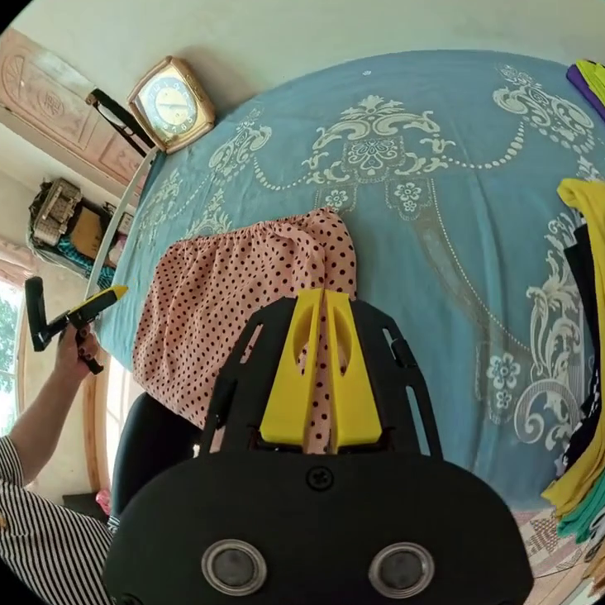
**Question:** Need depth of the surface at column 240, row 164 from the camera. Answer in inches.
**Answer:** about 19.9 inches

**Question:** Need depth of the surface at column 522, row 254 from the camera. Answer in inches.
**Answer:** about 7.2 inches

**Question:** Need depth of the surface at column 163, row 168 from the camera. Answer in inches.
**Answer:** about 32.3 inches

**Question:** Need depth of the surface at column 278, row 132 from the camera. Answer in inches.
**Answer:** about 18.5 inches

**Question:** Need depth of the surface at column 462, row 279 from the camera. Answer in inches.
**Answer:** about 8.5 inches

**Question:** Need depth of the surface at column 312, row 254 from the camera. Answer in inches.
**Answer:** about 11.1 inches

